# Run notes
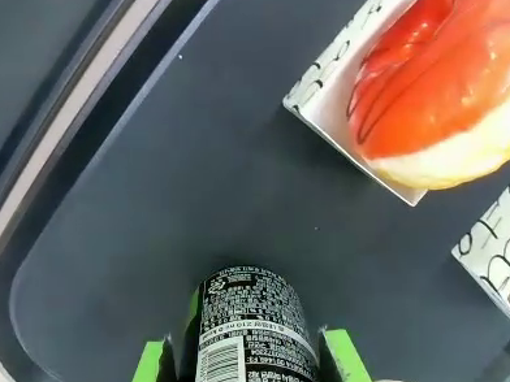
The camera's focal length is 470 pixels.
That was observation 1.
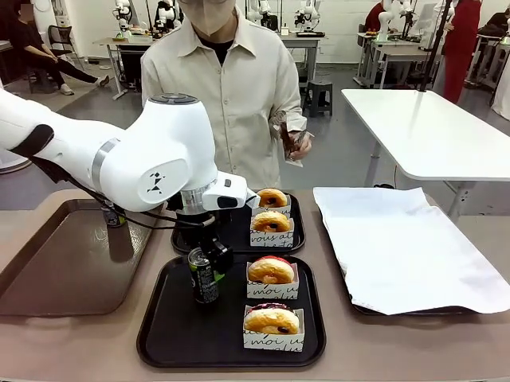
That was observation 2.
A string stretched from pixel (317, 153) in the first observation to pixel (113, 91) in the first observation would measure 9.2 centimeters.
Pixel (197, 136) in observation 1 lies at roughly 19.9 centimeters from the camera.
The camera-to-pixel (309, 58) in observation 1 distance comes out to 19.4 centimeters.
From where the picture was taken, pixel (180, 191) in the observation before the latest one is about 20.4 centimeters away.
